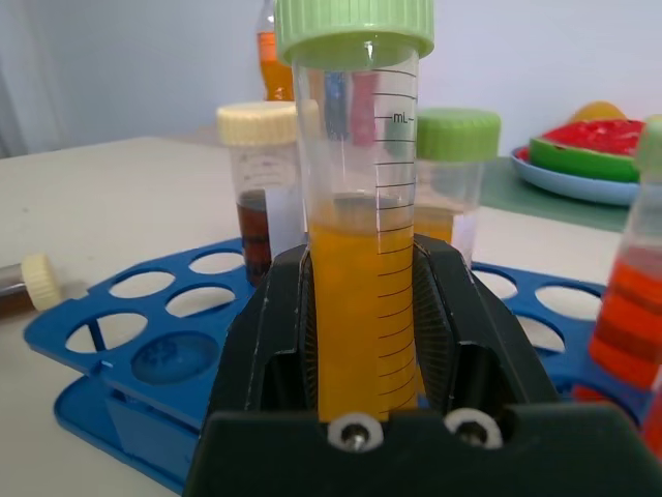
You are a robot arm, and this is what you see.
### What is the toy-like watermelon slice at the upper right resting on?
A light blue plate

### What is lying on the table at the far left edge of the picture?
A capped tube of dark liquid

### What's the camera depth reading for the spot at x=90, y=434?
around 156 mm

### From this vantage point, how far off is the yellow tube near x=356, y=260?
around 88 mm

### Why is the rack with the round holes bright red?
It isn't red; it's blue.

